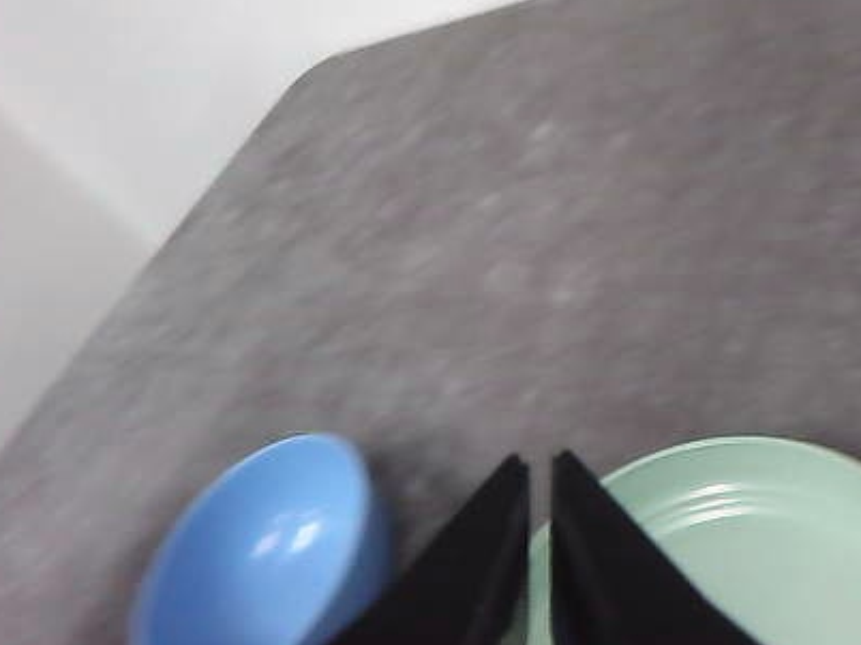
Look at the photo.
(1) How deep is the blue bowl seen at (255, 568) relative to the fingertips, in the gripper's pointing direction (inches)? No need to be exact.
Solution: ~13in
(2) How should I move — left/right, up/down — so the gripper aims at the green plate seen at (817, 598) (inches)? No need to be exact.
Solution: 4in right, then 7in down
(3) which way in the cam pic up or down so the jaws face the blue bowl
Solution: Down
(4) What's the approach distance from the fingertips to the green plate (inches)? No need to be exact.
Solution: ~7in
